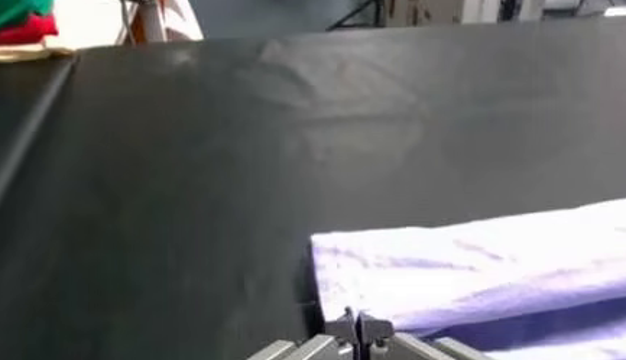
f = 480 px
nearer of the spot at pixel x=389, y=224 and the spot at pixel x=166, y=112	The spot at pixel x=389, y=224
